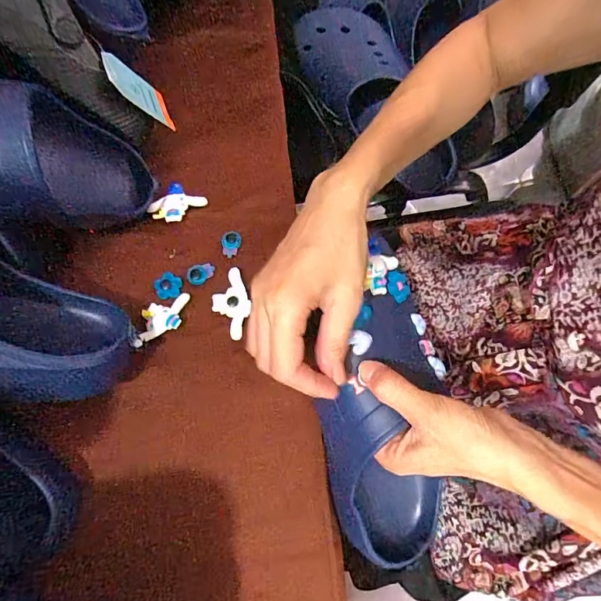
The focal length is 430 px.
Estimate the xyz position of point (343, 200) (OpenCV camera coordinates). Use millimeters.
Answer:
(27, -62, 269)

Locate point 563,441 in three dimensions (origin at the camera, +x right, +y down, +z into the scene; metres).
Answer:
(0.212, 0.114, 0.349)

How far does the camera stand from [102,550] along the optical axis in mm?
337

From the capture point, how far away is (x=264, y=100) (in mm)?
476

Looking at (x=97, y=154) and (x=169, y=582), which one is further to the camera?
(x=97, y=154)

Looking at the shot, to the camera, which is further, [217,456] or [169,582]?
[217,456]

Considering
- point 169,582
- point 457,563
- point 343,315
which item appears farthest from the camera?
point 457,563

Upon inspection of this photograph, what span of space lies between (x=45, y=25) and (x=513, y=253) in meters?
0.45

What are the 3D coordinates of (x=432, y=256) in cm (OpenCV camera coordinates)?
(14.8, -4.9, 48.5)

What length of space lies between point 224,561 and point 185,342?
0.18 meters

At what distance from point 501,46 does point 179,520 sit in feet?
1.46

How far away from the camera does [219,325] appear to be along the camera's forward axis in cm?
40.4

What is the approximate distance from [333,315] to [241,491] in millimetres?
202

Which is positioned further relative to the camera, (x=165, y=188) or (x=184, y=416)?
(x=165, y=188)

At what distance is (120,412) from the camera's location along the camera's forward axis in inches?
14.88

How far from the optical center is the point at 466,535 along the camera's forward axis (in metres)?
0.42

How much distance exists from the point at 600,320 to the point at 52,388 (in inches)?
15.45

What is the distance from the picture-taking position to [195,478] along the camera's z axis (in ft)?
1.24

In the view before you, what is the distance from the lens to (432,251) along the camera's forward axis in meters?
0.48

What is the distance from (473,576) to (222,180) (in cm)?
47.2

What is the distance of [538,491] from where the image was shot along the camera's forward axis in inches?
10.39

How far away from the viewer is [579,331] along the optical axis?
0.999 feet

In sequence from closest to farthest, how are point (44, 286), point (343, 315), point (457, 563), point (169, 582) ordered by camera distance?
point (343, 315)
point (169, 582)
point (44, 286)
point (457, 563)
